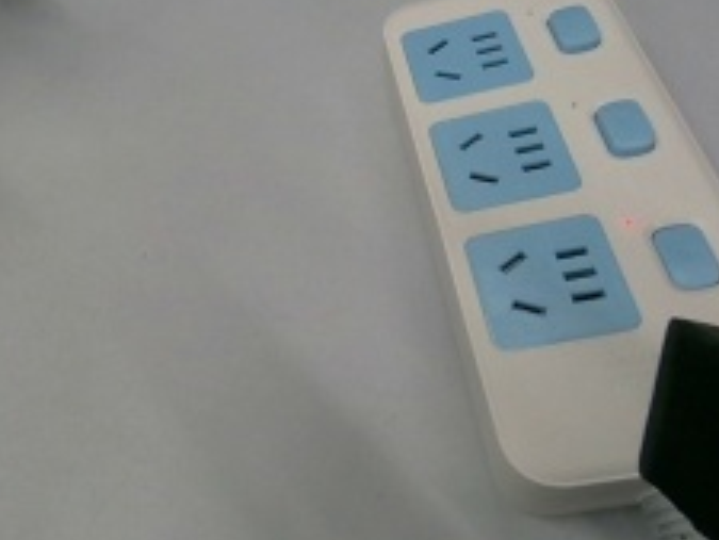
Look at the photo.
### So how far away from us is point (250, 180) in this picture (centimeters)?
Its depth is about 25 cm.

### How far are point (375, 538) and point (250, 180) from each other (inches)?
Just about 5 in.

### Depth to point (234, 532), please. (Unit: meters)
That's 0.19 m.

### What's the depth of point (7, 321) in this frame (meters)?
I'd say 0.23 m.

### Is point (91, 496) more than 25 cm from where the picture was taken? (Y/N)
N.

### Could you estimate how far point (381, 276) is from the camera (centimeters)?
Depth: 22 cm.

